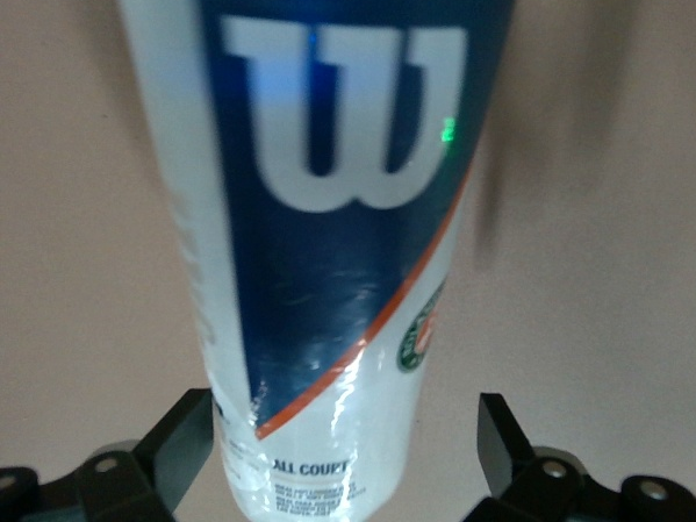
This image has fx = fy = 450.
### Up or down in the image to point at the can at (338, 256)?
Move the hand up.

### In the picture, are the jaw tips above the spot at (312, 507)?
Yes.

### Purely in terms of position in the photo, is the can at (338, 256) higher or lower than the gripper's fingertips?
The can at (338, 256) is higher in the photo.

